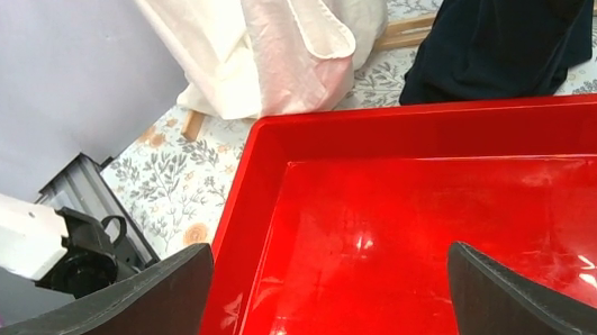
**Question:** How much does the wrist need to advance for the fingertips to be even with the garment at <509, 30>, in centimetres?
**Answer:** That'd be 27.3 centimetres.

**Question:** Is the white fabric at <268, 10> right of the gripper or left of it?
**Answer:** left

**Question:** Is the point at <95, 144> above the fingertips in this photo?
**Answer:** Yes.

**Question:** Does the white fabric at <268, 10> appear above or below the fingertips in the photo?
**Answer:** The white fabric at <268, 10> appears above the fingertips in the photo.

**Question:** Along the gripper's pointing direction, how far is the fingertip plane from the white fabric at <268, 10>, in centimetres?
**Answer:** That'd be 31.0 centimetres.

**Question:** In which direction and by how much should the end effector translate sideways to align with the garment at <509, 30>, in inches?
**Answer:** 6.1 inches to the right, more or less.

